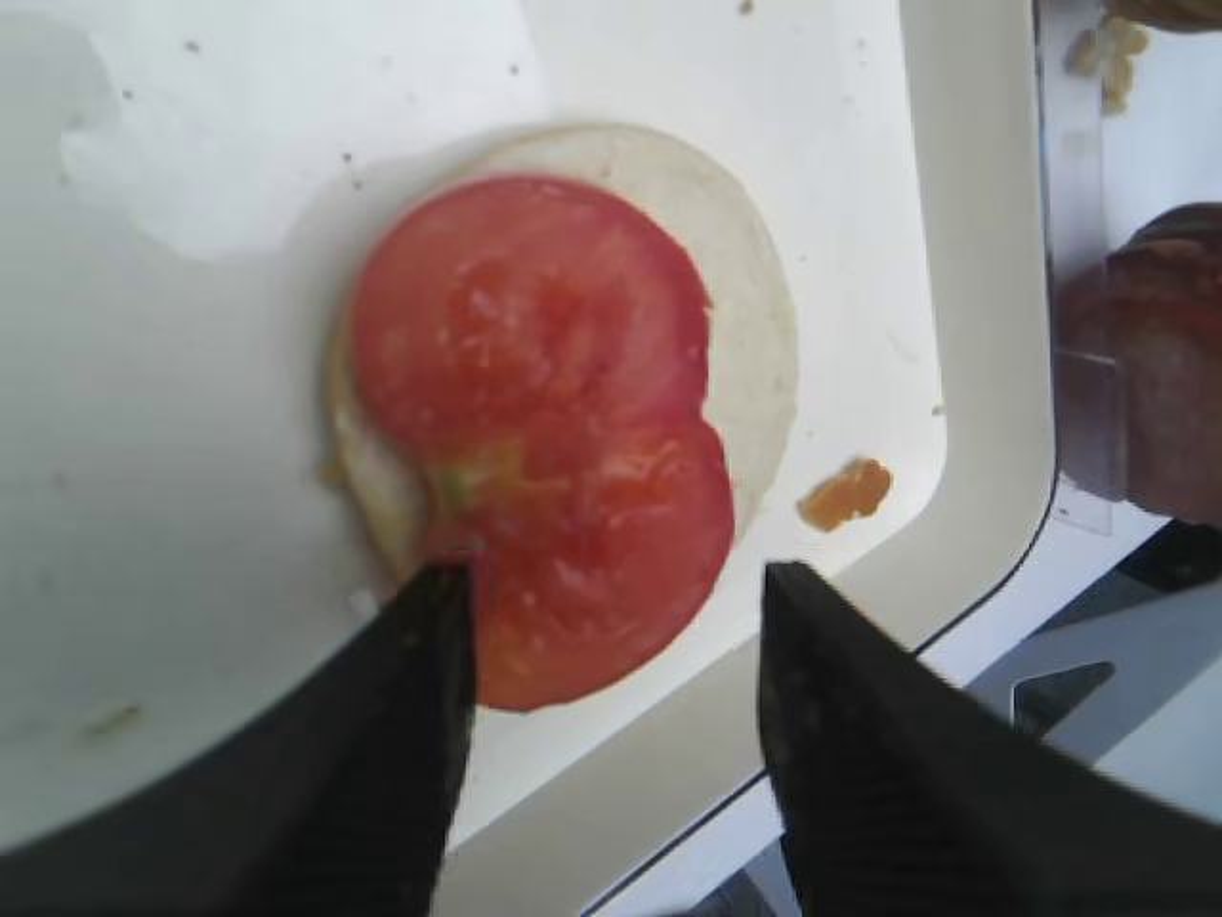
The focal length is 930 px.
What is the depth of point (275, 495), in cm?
14.9
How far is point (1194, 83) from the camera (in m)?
0.249
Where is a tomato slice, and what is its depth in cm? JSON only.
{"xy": [524, 297], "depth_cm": 13.4}
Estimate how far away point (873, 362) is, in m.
0.213
